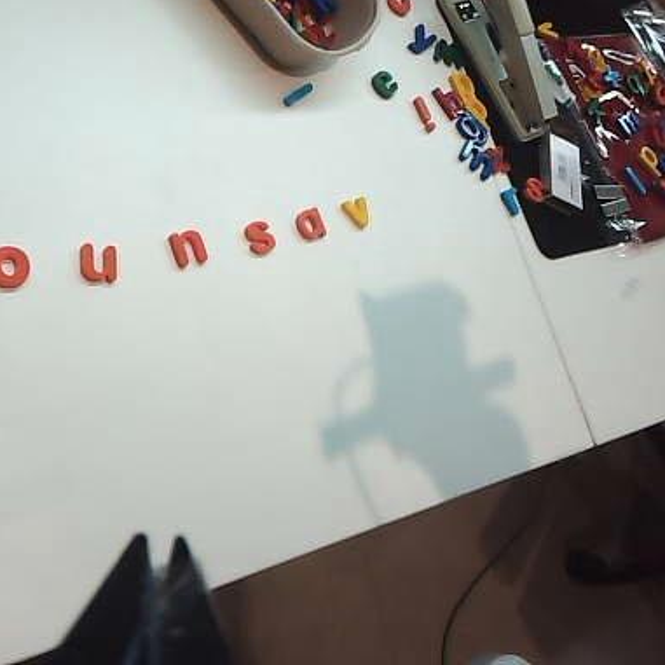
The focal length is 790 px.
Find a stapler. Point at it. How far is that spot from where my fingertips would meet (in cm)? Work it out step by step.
Where the fingertips would meet: pixel (157, 566), depth ≈ 9.5 cm
Stapler: pixel (496, 37), depth ≈ 75.3 cm
Ahead = object depth − fingertip depth = 75.3 − 9.5 = 65.8 cm
Right of the fingertips ≈ 25.7 cm
Down from the fingertips ≈ -23.8 cm
Total distance = √(ahead² + right² + down²) = √(65.8² + 25.7² + (-23.8)²) = 74.5 cm
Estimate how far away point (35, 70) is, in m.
0.524
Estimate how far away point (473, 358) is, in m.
0.616
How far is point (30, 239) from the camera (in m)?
0.480
